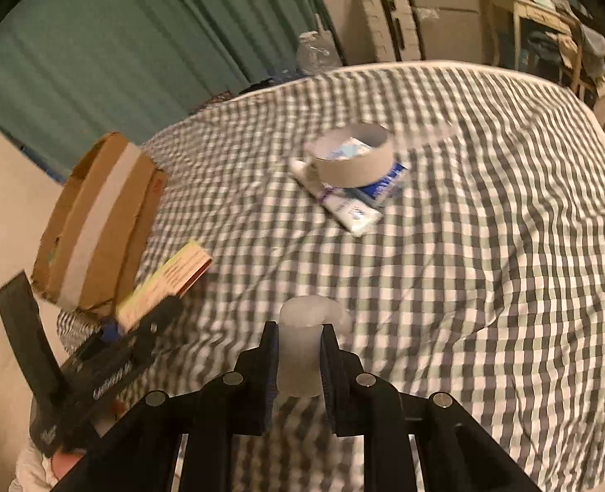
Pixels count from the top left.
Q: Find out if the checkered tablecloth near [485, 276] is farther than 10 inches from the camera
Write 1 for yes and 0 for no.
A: 0
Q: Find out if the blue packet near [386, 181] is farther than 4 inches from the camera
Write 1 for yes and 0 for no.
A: 1
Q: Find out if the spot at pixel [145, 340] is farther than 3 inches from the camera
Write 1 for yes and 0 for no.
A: 1
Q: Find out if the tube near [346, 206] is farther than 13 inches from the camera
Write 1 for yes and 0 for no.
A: 0
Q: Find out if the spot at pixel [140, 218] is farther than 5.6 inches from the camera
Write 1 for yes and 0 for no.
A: 1
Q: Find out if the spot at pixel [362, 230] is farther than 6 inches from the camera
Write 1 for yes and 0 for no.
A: 1
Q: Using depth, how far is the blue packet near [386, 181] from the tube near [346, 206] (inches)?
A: 1.9 inches
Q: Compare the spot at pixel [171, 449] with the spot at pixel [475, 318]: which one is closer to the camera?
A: the spot at pixel [171, 449]
